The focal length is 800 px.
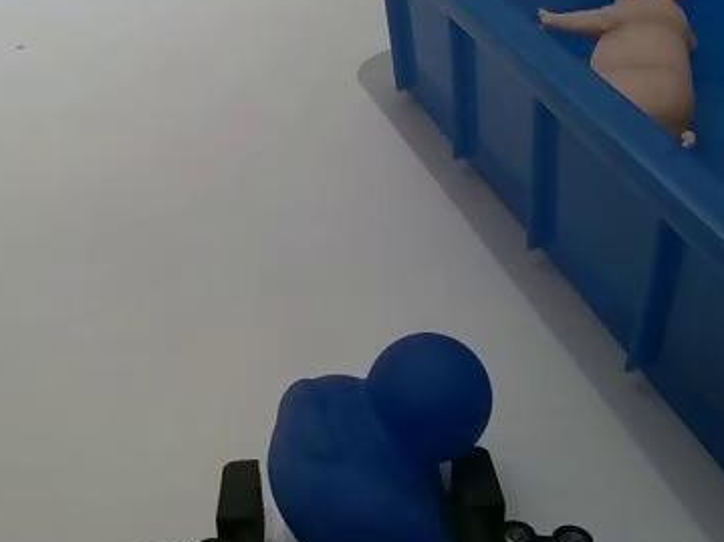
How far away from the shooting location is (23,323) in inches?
9.02

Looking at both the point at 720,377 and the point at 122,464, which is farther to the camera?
the point at 122,464

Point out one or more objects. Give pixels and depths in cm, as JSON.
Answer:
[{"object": "pig", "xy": [644, 51], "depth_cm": 22.8}, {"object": "table", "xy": [31, 254], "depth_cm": 24.8}, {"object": "blue duck toy", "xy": [376, 454], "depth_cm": 16.2}]

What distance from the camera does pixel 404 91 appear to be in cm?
28.7

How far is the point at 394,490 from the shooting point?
160 millimetres

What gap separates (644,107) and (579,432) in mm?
87

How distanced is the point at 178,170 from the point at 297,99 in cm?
5.3

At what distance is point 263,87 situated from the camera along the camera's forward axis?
299 millimetres

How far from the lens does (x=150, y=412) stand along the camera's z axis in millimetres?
205

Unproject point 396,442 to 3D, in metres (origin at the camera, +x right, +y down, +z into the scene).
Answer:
(0.007, 0.034, 0.164)

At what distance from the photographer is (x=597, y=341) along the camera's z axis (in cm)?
20.8

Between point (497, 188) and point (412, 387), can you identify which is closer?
point (412, 387)

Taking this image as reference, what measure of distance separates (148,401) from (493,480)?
0.091m

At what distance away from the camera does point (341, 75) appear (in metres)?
0.298

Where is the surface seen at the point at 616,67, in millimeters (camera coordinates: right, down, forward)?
(73, -59, 229)

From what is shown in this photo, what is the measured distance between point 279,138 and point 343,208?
0.045m

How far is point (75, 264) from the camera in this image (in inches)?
9.58

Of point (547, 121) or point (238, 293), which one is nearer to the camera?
point (547, 121)
